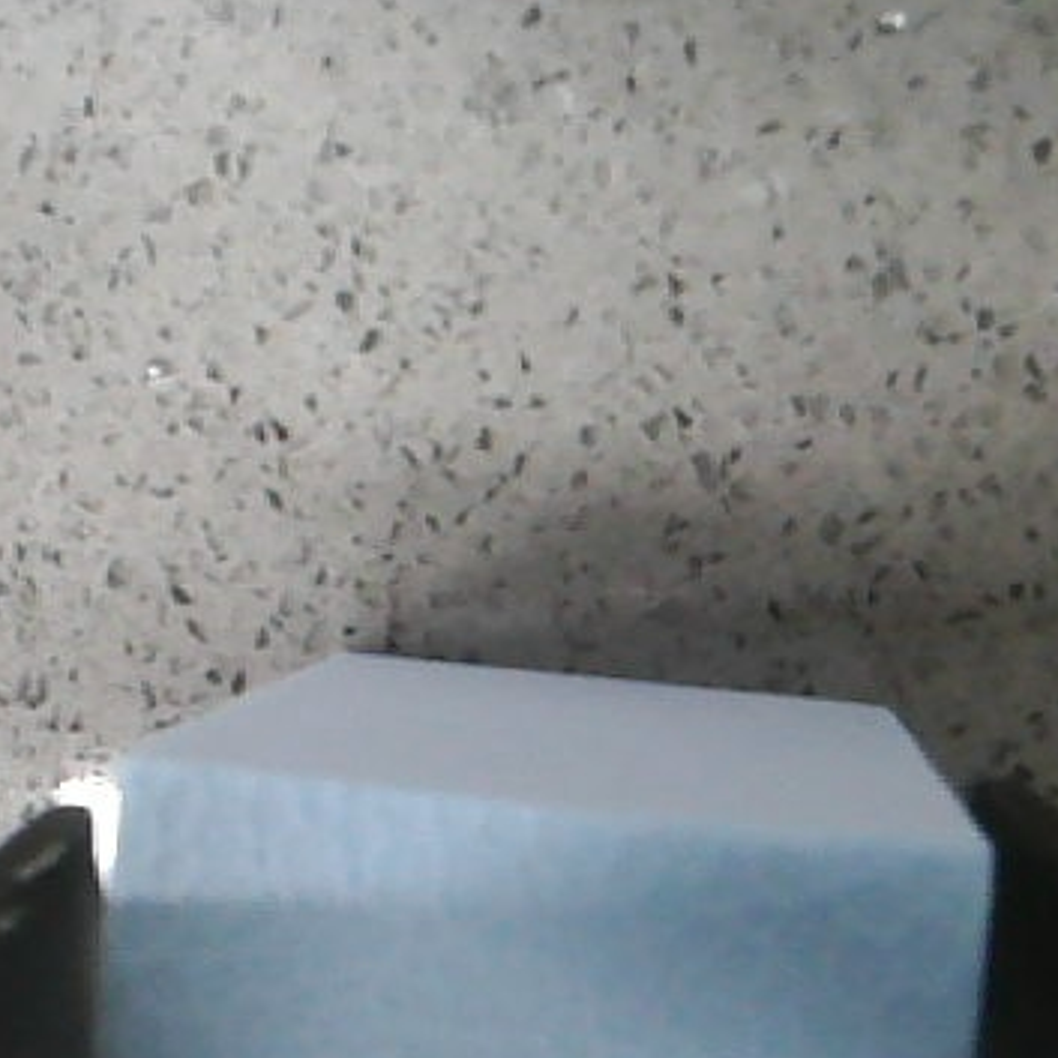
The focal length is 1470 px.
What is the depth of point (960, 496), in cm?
15.3
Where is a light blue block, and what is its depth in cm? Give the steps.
Position in the image: (502, 963)
Edges: (106, 956), (981, 956)
Apparent span = 981 - 106 = 875 px
True span ~ 5.8 cm
Depth = focal length * true span / apparent span = 1470 * 5.8 / 875 = 9.7 cm
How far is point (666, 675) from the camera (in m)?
0.158
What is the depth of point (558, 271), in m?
0.159
